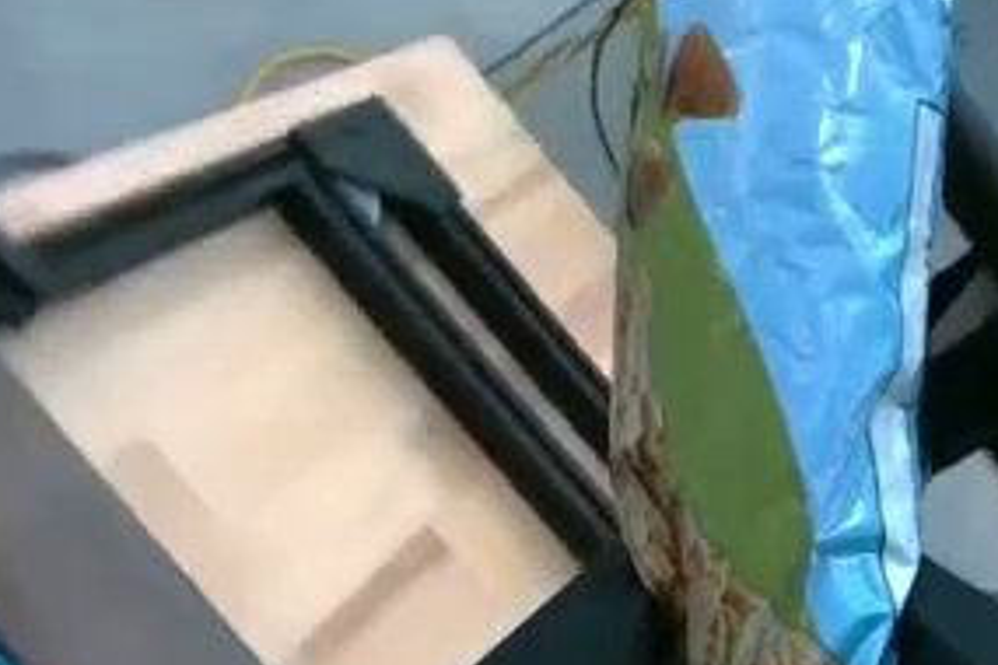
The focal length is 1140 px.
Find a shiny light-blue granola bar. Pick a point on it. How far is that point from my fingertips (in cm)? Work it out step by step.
Where the fingertips would meet: pixel (766, 594), depth ≈ 11.0 cm
Shiny light-blue granola bar: pixel (793, 320), depth ≈ 8.7 cm
Ahead = object depth - fingertip depth = 8.7 - 11.0 = -2.3 cm
Right of the fingertips ≈ 0.0 cm
Down from the fingertips ≈ -2.5 cm
Distance = √(ahead² + right² + down²) = √((-2.3)² + 0.0² + (-2.5)²) = 3.4 cm
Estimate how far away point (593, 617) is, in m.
0.087
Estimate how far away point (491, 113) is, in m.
0.595
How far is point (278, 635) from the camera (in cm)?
37.9
